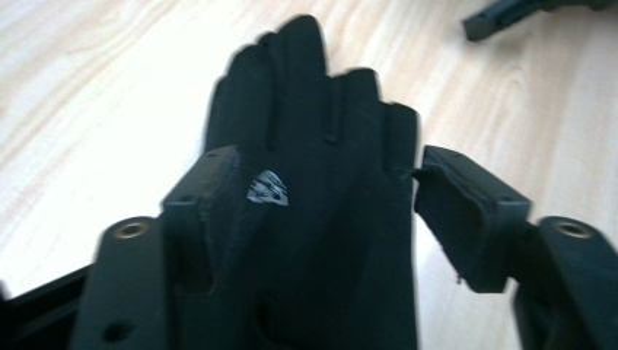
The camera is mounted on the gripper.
Q1. Report the depth difference of the surface at (405,22) with respect to the surface at (254,174). (Unit: mm)
A1. around 56 millimeters

Q2. Report the depth difference of the surface at (340,104) with respect to the surface at (242,242). (Unit: mm)
A2. around 37 millimeters

Q3. Report the depth difference of the surface at (75,260) with respect to the surface at (478,216). (Unit: mm)
A3. around 66 millimeters

Q4. Report the depth difference of the surface at (475,75) with respect to the black fabric glove near (314,146). (Unit: mm)
A4. around 37 millimeters

Q5. How much is the distance from the black fabric glove near (314,146) to the surface at (75,260)? (Unit: mm)
A5. around 124 millimeters

Q6. Taking depth into account, what's the distance between the surface at (242,242) and the surface at (475,75)? (Unit: mm)
A6. around 183 millimeters

Q7. I'm wondering how far the surface at (254,174) is from the surface at (340,104). (Unit: mm)
A7. around 65 millimeters

Q8. Measure how far the surface at (405,22) and the surface at (478,216) are from each other. (Unit: mm)
A8. around 188 millimeters

